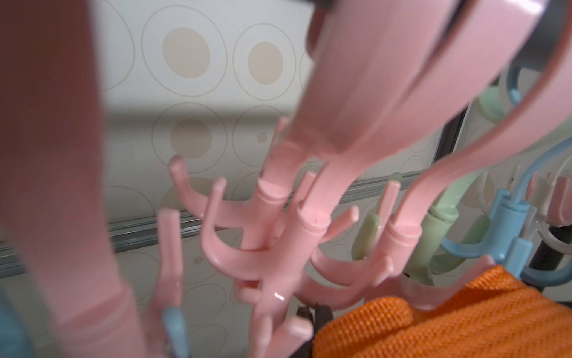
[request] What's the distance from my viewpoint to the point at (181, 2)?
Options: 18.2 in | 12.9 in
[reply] 12.9 in
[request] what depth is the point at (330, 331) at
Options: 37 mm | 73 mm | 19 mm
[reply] 73 mm
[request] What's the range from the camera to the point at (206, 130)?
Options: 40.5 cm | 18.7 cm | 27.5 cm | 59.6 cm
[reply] 40.5 cm
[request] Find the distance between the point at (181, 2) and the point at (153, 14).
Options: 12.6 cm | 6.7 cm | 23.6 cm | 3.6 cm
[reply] 3.6 cm
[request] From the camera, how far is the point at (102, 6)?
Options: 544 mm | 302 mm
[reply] 302 mm
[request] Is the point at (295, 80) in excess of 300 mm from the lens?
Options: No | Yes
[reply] Yes
